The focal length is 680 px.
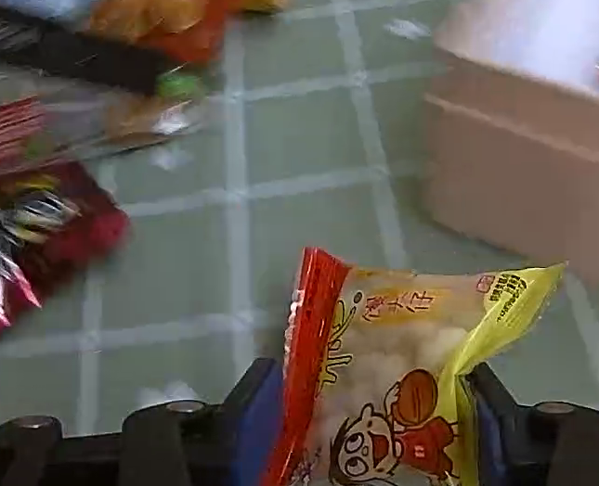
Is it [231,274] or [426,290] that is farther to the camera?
[231,274]

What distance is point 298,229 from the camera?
222 mm

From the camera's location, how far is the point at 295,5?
0.296 metres

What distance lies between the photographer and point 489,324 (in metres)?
0.123

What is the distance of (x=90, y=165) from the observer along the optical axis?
255 millimetres

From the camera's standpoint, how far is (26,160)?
238mm

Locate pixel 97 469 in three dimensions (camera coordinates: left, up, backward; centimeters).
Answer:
(2.7, -2.9, -8.4)

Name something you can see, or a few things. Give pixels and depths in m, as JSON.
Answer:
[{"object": "green checked mat", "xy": [264, 162], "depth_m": 0.242}]

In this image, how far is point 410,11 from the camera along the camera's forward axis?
282 millimetres

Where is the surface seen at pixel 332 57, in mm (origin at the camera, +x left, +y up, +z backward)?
(-12, 74, -271)

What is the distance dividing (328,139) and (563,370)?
115 millimetres

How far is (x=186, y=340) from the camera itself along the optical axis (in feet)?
0.671

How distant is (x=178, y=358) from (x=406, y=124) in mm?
113

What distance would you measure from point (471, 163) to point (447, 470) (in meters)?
0.092

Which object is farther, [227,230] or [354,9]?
[354,9]

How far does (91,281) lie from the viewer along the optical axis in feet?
0.730

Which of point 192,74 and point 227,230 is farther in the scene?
point 192,74

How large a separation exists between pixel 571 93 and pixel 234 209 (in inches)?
4.76
